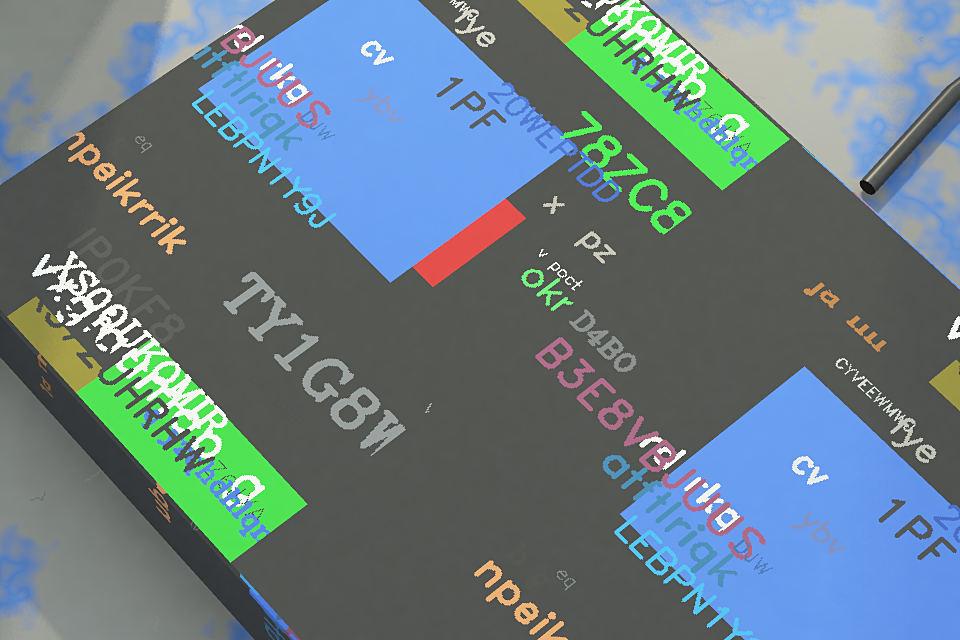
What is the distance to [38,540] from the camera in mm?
612

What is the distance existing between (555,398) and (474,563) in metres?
0.043

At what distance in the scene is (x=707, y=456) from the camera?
59.6 centimetres

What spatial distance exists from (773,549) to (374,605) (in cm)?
8.5

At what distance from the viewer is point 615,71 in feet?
2.119

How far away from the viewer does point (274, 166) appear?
630 mm

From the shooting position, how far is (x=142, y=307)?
0.611m

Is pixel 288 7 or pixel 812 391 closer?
pixel 812 391

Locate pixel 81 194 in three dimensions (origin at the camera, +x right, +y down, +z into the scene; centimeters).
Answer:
(-9.0, -2.8, 62.5)

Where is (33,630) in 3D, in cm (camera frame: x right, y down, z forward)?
(-9.7, 6.7, 60.2)

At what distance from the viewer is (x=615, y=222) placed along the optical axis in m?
0.625

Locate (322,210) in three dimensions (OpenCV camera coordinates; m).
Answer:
(-0.035, -0.025, 0.625)

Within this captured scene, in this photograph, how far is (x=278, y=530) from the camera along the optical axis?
1.918 ft

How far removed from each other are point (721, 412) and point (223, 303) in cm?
11.2

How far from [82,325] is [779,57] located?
18.9 centimetres

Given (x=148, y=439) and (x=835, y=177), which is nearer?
(x=148, y=439)

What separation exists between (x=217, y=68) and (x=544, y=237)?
3.45 inches

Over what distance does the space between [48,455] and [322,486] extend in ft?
0.234

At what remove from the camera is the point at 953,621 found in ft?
1.897

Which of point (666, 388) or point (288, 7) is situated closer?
point (666, 388)

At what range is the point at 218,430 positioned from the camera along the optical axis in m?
0.596
